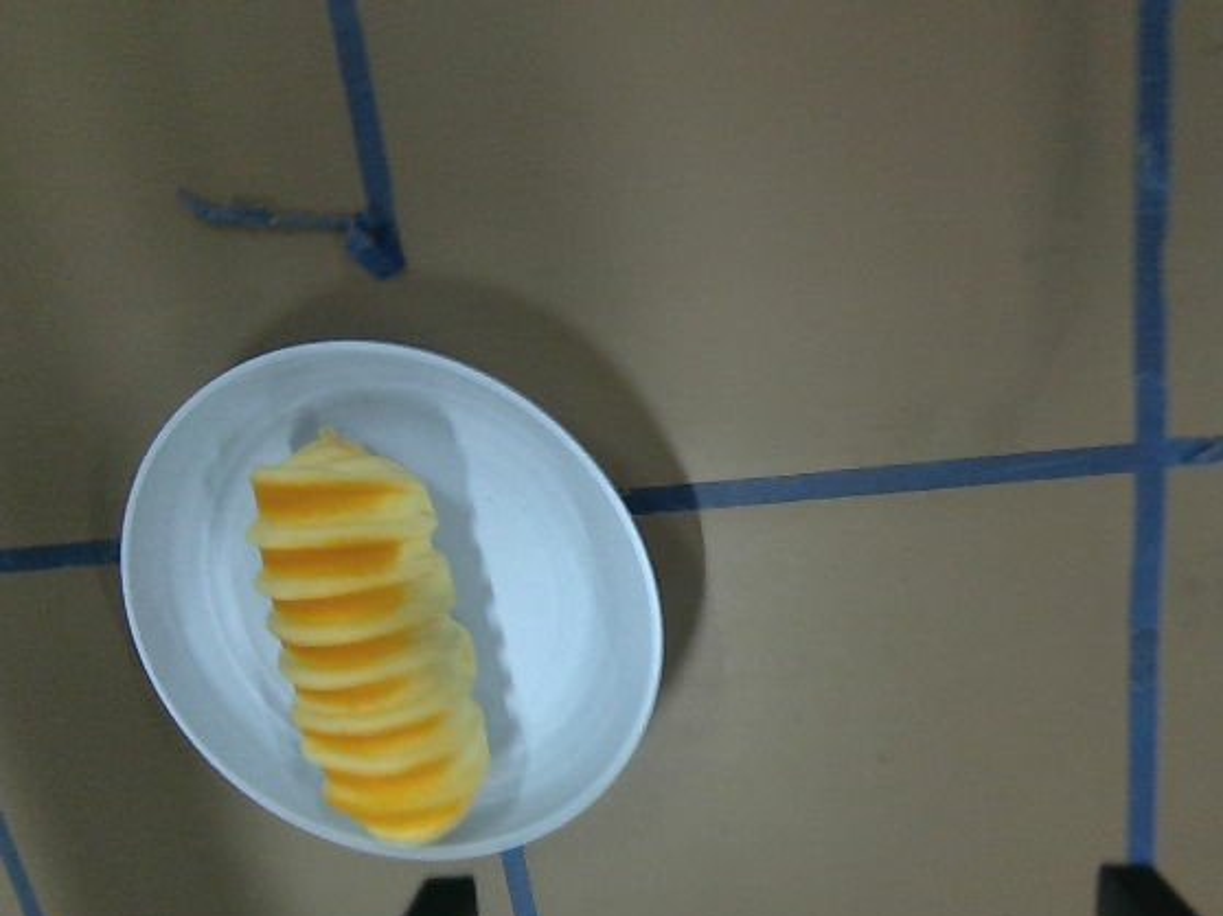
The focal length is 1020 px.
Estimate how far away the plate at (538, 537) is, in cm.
35.2
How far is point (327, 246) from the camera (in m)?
0.35
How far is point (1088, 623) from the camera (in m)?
0.35
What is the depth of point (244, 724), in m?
0.40
